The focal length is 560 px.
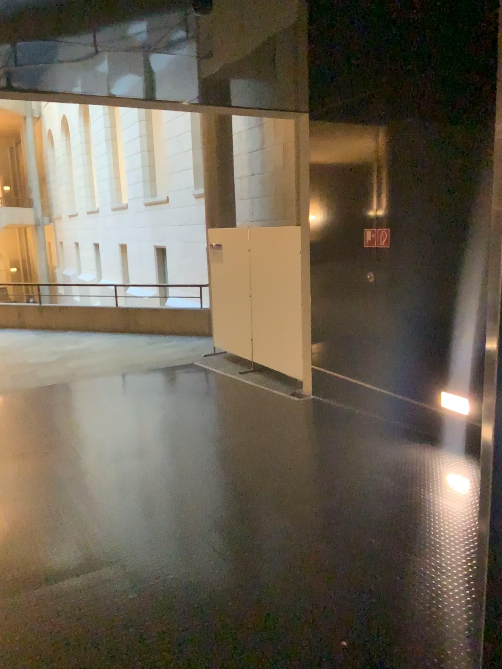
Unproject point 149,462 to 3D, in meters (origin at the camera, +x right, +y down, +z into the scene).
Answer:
(-0.74, 0.99, 4.09)

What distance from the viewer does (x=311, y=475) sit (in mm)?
3715

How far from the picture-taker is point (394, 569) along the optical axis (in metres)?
2.58

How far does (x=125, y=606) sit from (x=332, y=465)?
1.85 meters

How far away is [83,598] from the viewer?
252 cm

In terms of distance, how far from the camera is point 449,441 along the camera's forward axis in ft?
13.7

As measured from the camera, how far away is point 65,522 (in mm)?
3250

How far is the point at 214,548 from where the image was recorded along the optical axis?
2877 millimetres

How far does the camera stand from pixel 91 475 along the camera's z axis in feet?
12.8

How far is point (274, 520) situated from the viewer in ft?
10.2

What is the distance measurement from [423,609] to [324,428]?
237 cm

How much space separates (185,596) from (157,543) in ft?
1.77

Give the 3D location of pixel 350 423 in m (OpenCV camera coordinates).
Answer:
(0.86, 0.82, 4.77)

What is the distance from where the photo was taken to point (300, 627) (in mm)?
2221

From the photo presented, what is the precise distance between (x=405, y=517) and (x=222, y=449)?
1635 mm

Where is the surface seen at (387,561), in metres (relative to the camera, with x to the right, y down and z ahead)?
(0.65, 1.11, 2.65)
